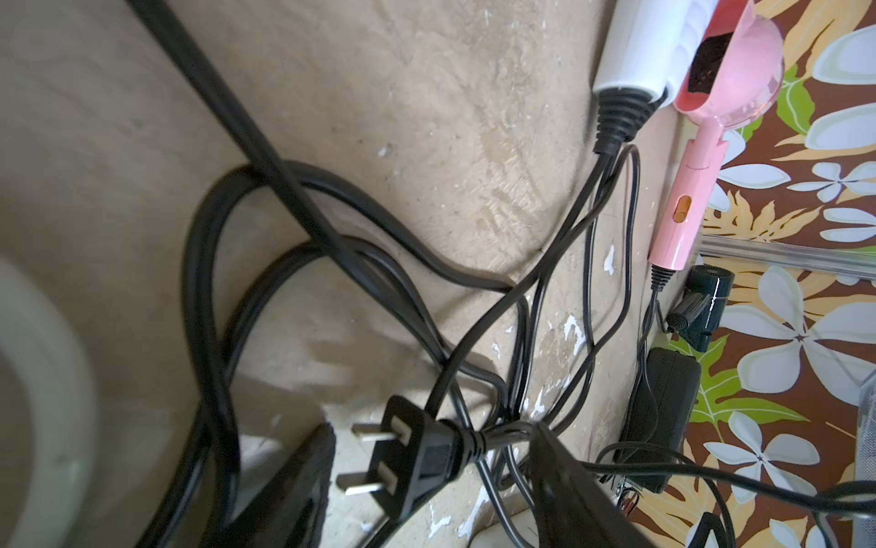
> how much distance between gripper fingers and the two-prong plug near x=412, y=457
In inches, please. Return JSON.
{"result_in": 0.5}
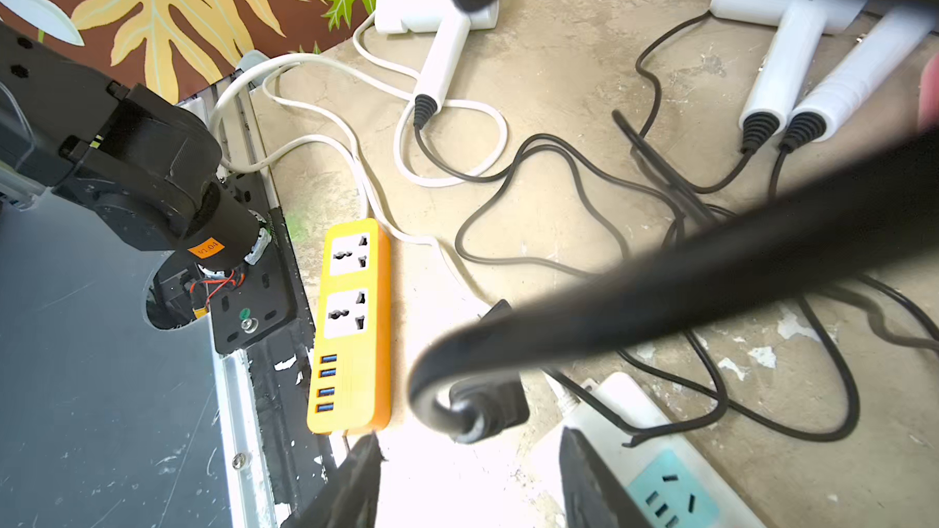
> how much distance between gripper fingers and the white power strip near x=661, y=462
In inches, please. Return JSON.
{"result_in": 6.2}
